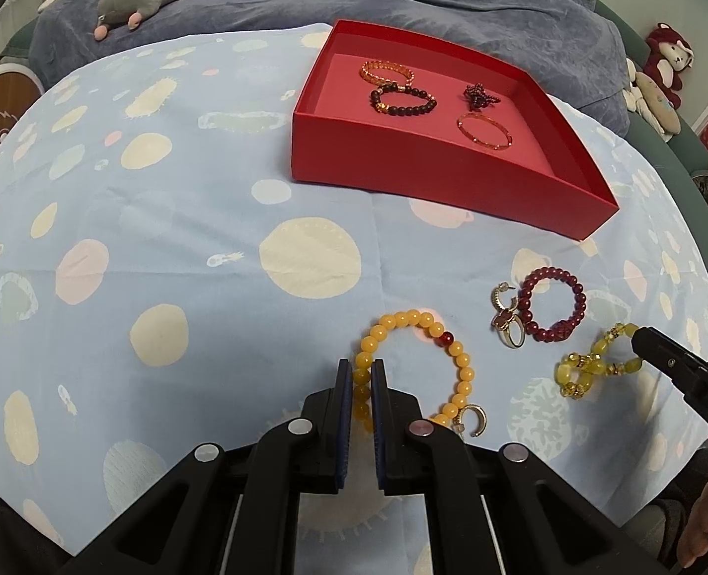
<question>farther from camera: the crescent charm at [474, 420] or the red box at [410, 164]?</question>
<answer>The red box</answer>
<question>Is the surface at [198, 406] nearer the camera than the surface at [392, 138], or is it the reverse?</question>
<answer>The surface at [198, 406]</answer>
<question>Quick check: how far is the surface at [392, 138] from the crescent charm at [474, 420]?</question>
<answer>Approximately 15.2cm</answer>
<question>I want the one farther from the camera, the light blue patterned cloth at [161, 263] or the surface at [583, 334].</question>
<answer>The surface at [583, 334]</answer>
